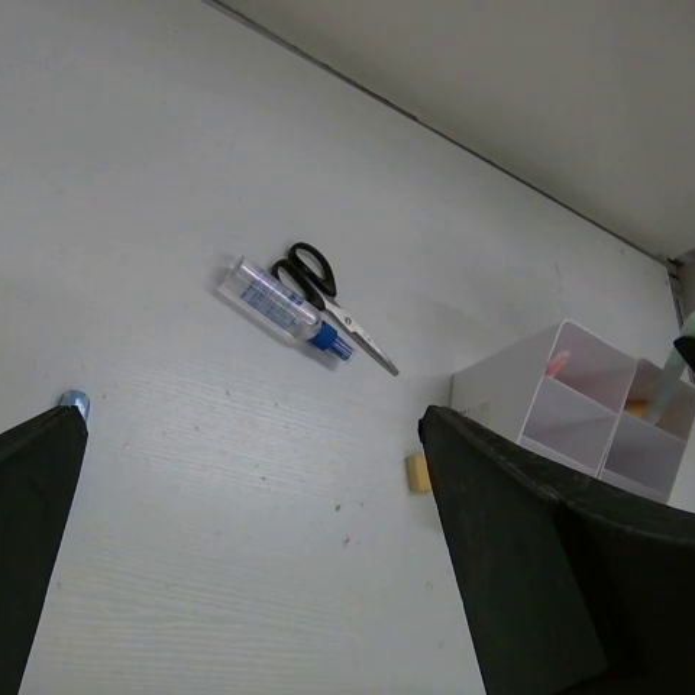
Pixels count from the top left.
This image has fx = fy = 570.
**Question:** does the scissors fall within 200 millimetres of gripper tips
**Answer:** No

